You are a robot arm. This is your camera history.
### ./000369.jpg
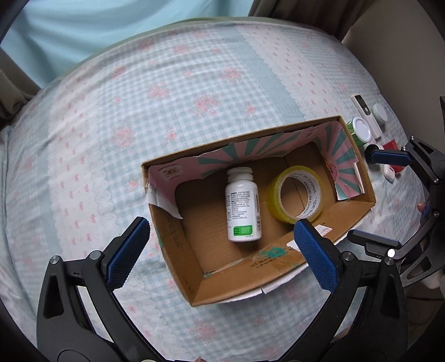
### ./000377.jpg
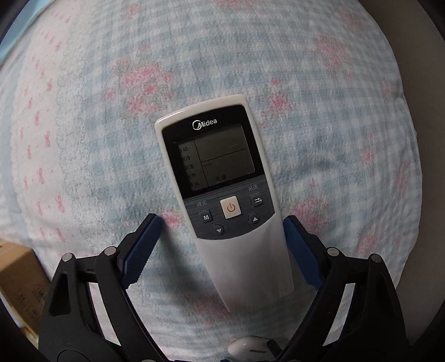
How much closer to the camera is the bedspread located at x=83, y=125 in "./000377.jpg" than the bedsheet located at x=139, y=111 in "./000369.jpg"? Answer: 205 millimeters
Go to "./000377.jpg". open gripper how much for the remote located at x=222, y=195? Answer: about 54 millimeters
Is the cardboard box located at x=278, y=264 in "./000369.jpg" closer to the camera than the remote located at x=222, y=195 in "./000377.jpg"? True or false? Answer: false
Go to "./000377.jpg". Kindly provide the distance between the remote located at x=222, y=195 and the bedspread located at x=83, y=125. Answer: about 116 millimeters
